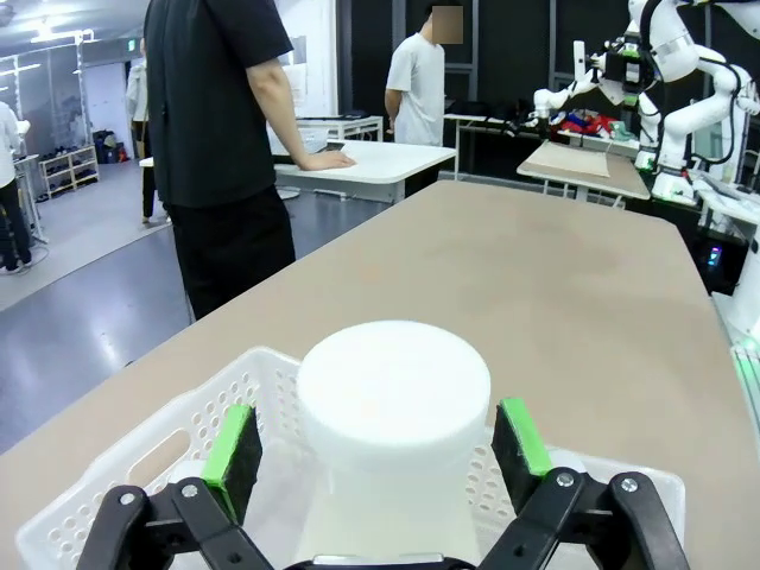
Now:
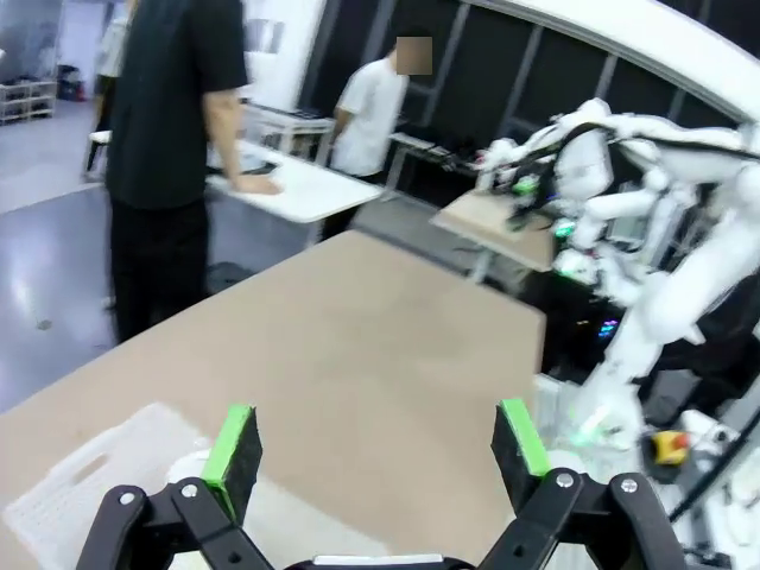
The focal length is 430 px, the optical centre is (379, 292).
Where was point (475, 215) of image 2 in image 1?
[554, 161]
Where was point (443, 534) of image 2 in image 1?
[691, 463]
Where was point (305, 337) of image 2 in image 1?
[433, 273]
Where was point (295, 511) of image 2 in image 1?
hidden
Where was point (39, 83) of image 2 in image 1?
[77, 151]
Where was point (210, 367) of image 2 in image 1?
[322, 320]
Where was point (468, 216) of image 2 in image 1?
[548, 163]
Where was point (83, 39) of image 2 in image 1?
[111, 102]
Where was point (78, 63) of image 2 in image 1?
[112, 126]
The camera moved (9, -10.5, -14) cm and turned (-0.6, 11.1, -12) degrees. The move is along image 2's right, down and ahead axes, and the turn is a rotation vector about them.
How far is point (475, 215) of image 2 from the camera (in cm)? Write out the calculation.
Match in image 1: (554, 161)
Lens distortion: too large to triangulate
Estimated depth ≈ 225.2 cm
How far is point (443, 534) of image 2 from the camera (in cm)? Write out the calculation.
Match in image 1: (691, 463)
Lens distortion: too large to triangulate
Estimated depth ≈ 44.9 cm
